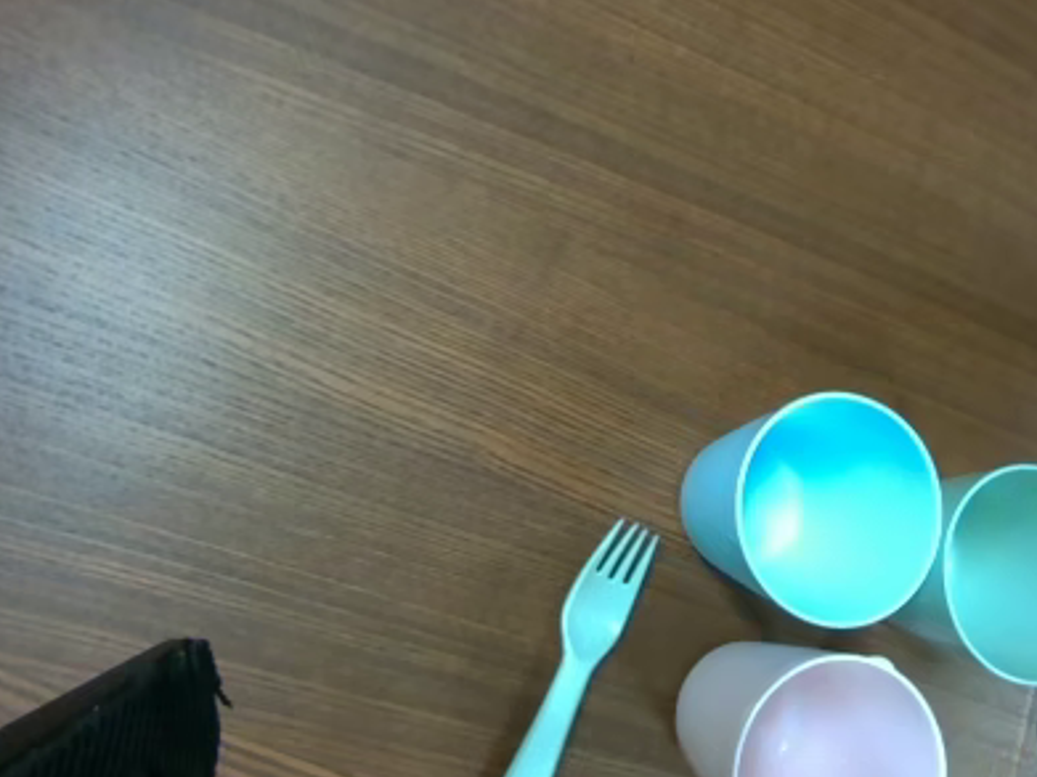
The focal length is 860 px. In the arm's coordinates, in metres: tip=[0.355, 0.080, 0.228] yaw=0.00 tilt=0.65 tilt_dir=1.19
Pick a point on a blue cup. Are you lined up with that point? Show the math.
Blue cup: at (812, 486)
Where the gripper would land if lowered vertically: (459, 552)
Error right in the image ≈ 0.140 m
Error up in the image ≈ 0.027 m
Image right, in the arm's axes = (cos(yaw), sin(yaw)) = (cos(0.00), sin(0.00)) = (1.000, 0.000)
Image up, in the arm's axes = (-sin(yaw), cos(yaw)) = (0.000, 1.000)
Move = error right × image right + error up × image up = 0.140 × (1.000, 0.000) + 0.027 × (0.000, 1.000) = (0.140, 0.027) m
Goal = tip + move = (0.355, 0.080) + (0.140, 0.027) = (0.495, 0.107) m
Distance to move = √(0.140² + 0.027²) = 0.143 m
Lined up (within 0.02 m)? 0.143 ≥ 0.02, so no
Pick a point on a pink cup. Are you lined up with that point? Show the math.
Pink cup: at (807, 730)
Where the gripper would land if lowered vertically: (459, 552)
Error right in the image ≈ 0.114 m
Error up in the image ≈ -0.057 m
Image right, in the arm's axes = (cos(yaw), sin(yaw)) = (cos(0.00), sin(0.00)) = (1.000, 0.000)
Image up, in the arm's axes = (-sin(yaw), cos(yaw)) = (0.000, 1.000)
Move = error right × image right + error up × image up = 0.114 × (1.000, 0.000) + (-0.057) × (0.000, 1.000) = (0.114, -0.057) m
Goal = tip + move = (0.355, 0.080) + (0.114, -0.057) = (0.469, 0.023) m
Distance to move = √(0.114² + (-0.057)²) = 0.127 m
Lined up (within 0.02 m)? 0.127 ≥ 0.02, so no
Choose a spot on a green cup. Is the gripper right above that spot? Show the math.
Green cup: at (1019, 592)
Where the gripper would land if lowered vertically: (459, 552)
Error right in the image ≈ 0.212 m
Error up in the image ≈ -0.014 m
Image right, in the arm's axes = (cos(yaw), sin(yaw)) = (cos(0.00), sin(0.00)) = (1.000, 0.000)
Image up, in the arm's axes = (-sin(yaw), cos(yaw)) = (0.000, 1.000)
Move = error right × image right + error up × image up = 0.212 × (1.000, 0.000) + (-0.014) × (0.000, 1.000) = (0.212, -0.014) m
Goal = tip + move = (0.355, 0.080) + (0.212, -0.014) = (0.567, 0.066) m
Distance to move = √(0.212² + (-0.014)²) = 0.212 m
Lined up (within 0.02 m)? 0.212 ≥ 0.02, so no
